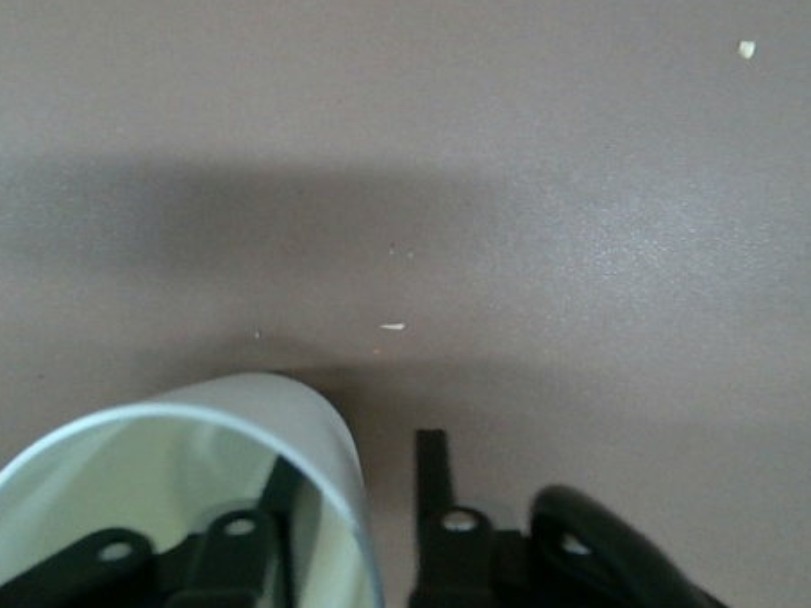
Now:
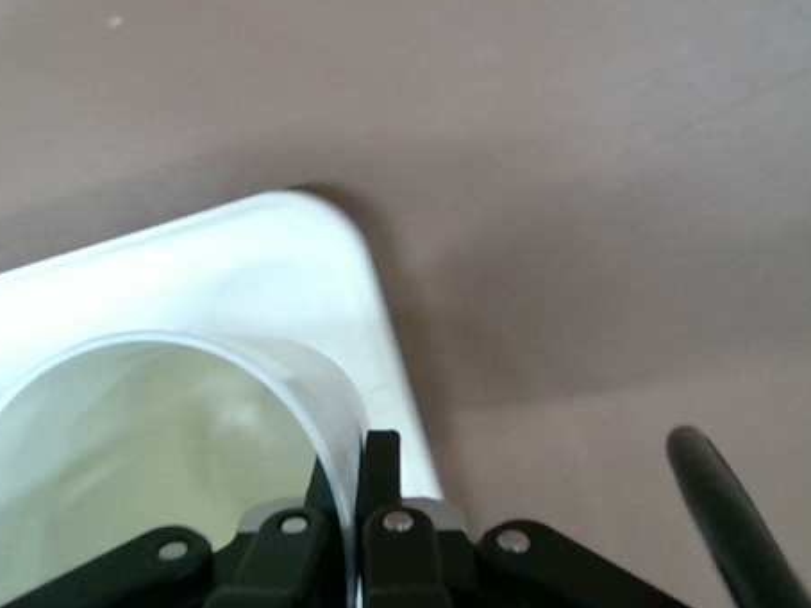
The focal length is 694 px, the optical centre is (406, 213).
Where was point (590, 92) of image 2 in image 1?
out of view
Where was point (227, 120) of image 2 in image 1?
out of view
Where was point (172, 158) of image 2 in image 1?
out of view
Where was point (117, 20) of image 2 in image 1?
out of view
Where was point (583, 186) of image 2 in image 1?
out of view
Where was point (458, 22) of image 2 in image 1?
out of view
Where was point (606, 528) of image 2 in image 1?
out of view
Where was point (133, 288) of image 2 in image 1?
out of view
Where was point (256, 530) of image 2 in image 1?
on the gripper
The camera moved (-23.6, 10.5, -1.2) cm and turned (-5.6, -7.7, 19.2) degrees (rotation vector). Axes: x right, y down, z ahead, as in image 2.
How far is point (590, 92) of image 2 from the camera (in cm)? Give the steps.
Match in image 1: out of view, so can't triangulate
Depth by eye ≈ 24.6 cm
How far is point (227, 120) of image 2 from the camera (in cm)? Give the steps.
Match in image 1: out of view, so can't triangulate
Depth by eye ≈ 26.9 cm
